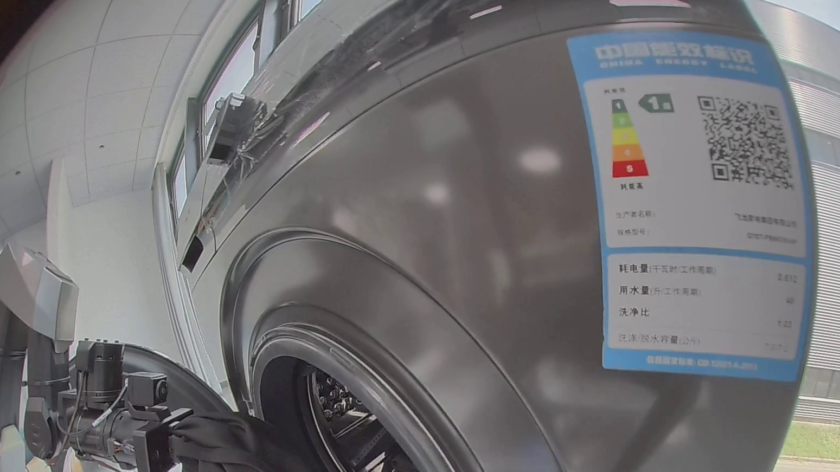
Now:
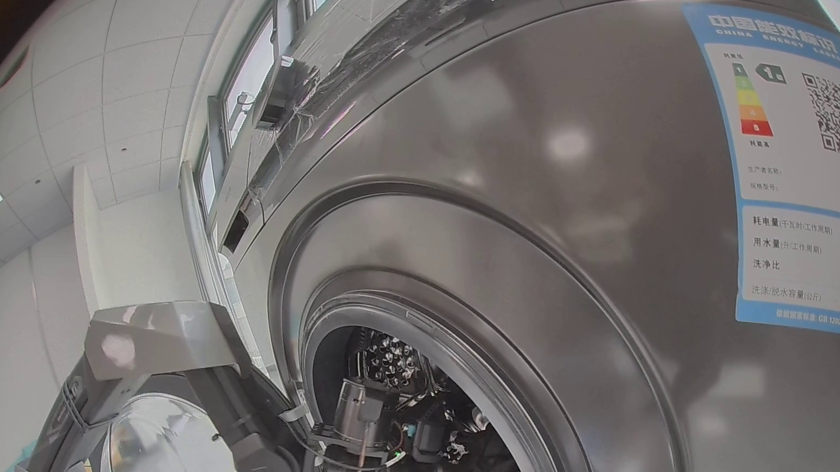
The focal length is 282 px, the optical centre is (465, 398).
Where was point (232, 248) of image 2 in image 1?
[190, 268]
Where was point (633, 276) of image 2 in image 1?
[510, 326]
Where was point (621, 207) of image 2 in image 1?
[497, 262]
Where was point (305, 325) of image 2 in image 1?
[251, 351]
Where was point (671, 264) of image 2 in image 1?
[544, 315]
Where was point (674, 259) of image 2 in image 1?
[547, 310]
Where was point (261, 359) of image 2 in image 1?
[216, 377]
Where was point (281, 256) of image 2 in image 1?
[230, 283]
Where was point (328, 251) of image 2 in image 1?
[268, 285]
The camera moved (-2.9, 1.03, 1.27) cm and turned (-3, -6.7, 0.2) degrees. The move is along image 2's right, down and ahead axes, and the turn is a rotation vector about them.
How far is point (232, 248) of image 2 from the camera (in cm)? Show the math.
Match in image 1: (190, 268)
Lens distortion: too large to triangulate
Depth: about 26.6 cm
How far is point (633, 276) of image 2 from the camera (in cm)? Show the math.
Match in image 1: (510, 326)
Lens distortion: too large to triangulate
Depth: about 8.2 cm
